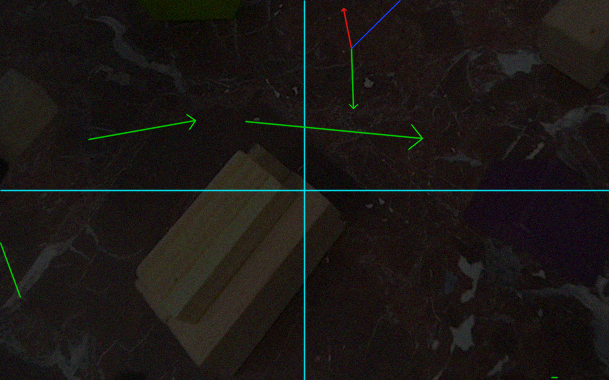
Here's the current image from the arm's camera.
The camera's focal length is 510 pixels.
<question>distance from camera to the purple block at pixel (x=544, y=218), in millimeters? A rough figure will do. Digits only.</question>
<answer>183</answer>
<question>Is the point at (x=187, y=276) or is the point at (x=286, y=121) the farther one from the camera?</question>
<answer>point at (x=286, y=121)</answer>
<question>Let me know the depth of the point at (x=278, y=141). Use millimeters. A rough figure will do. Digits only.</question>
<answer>277</answer>
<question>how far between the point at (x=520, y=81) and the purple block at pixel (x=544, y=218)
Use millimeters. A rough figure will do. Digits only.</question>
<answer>80</answer>
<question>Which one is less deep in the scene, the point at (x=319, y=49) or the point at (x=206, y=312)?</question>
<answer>point at (x=206, y=312)</answer>
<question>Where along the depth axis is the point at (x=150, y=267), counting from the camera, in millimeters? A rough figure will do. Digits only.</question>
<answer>223</answer>
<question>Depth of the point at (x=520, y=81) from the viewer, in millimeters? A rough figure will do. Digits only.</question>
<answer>233</answer>
